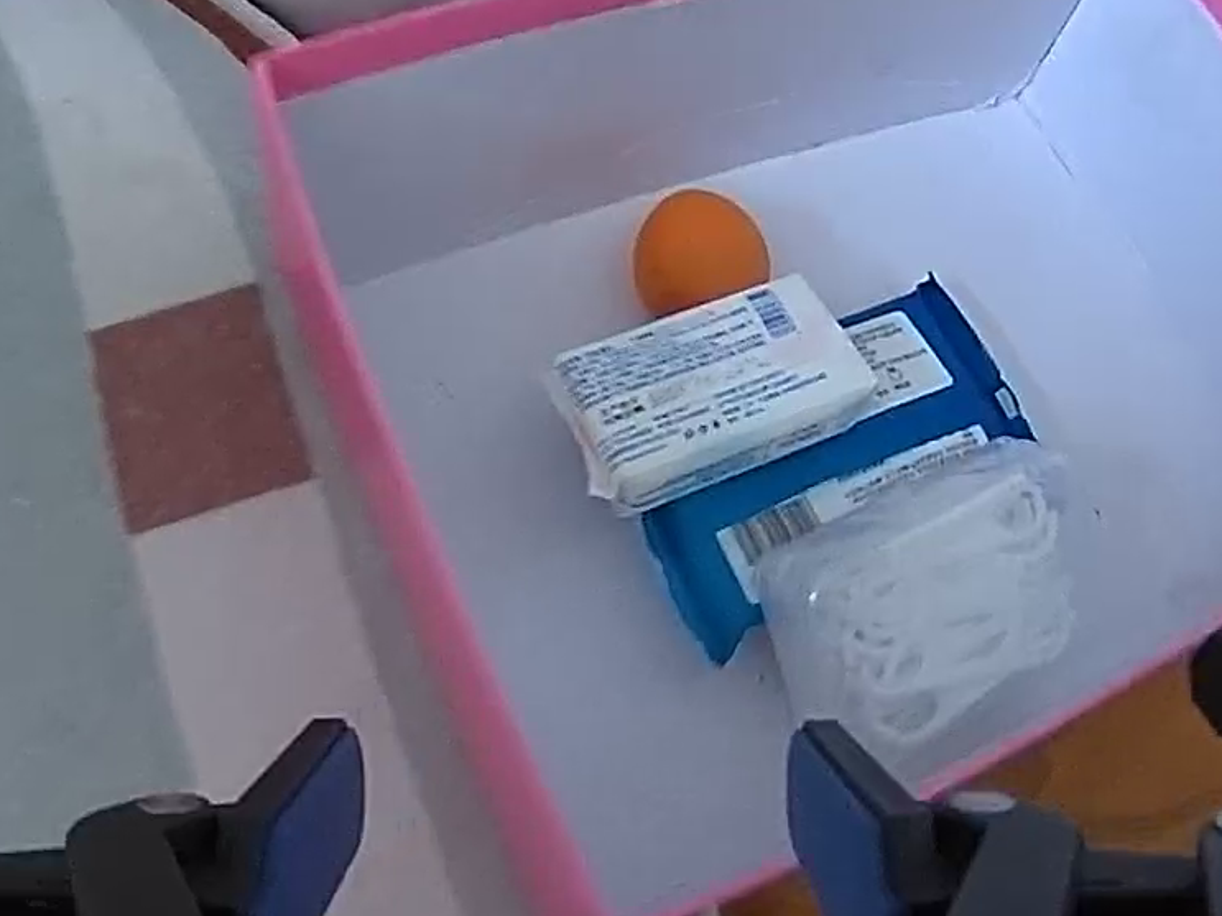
### Would the orange ball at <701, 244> turn out too wide for fingers spreading to 50 millimetres?
Nope

### Should the pink box at <1030, 102> go down or up in the frame in order to reach the orange ball?
Down

### Is the pink box at <1030, 102> found to the left or right of the orange ball in this wrist-cam image?
Right

